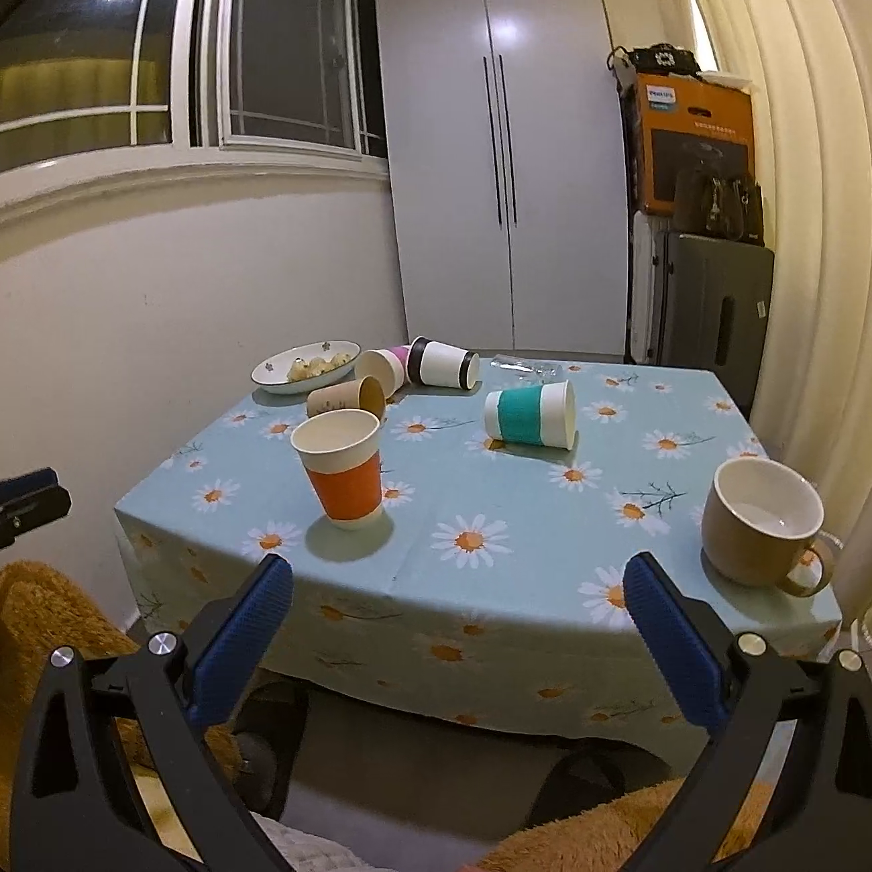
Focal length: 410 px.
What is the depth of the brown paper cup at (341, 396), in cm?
54.1
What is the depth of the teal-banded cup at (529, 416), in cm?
43.9
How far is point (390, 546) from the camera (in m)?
0.339
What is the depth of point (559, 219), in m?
1.451
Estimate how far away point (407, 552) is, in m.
0.331
